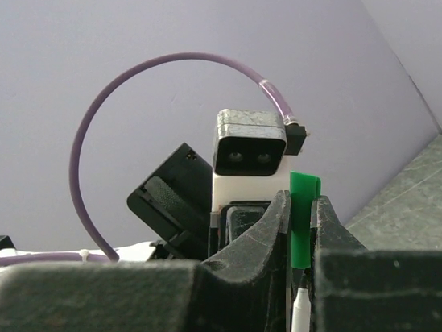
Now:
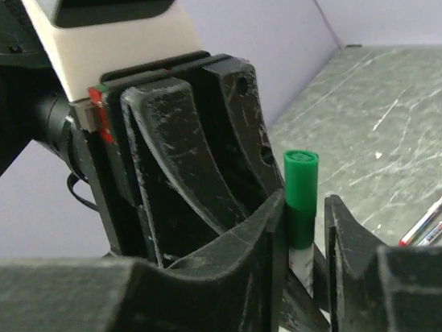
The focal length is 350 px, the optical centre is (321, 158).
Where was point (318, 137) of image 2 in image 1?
[405, 228]
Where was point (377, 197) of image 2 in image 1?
out of view
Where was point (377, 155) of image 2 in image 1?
out of view
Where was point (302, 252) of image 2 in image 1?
moved
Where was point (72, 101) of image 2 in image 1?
moved
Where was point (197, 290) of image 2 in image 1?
on the gripper
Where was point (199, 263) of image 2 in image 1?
on the gripper
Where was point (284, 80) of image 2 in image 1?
[380, 163]
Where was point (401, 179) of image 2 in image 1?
out of view
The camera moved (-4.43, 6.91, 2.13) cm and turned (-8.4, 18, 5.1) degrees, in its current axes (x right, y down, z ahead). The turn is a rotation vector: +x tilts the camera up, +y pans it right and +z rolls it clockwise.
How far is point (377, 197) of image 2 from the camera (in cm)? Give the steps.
Match in image 1: out of view, so can't triangulate
Depth by eye: about 52.4 cm
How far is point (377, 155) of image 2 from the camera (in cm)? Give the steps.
Match in image 1: out of view, so can't triangulate
Depth by eye: about 58.0 cm
